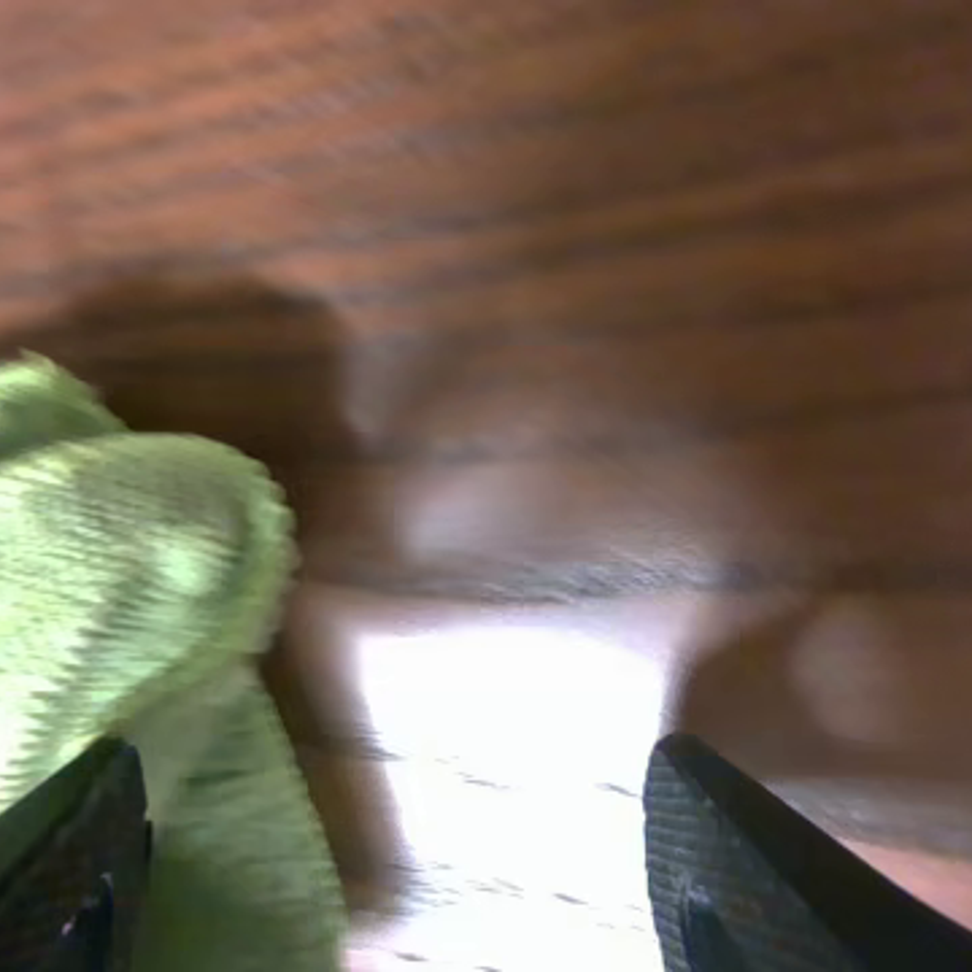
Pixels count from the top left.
Input: up/down in my cam frame to face the tagged lime-green cloth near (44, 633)
Tell me briefly.
Output: Up, in its own frame.
